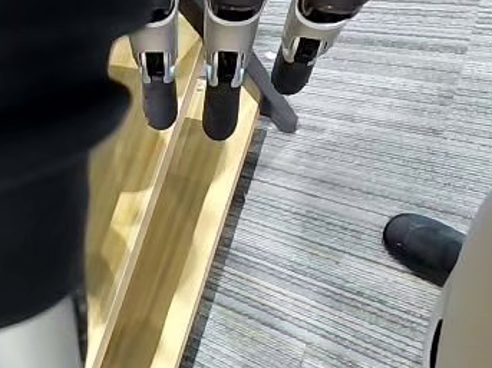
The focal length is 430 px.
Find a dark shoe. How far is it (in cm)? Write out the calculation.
Position in the image: (420, 242)
Endpoints: (409, 268), (433, 219)
Span in pixels = sqrt((433 - 409)**2 + (268 - 219)**2) = 55 px
Actual span ~ 6.2 cm
Distance from the camera = focal length * actual span / span in pixels = 430 * 6.2 / 55 = 48.5 cm
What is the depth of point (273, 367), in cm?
53.7
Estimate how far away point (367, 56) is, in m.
0.57
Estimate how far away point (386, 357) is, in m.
0.49
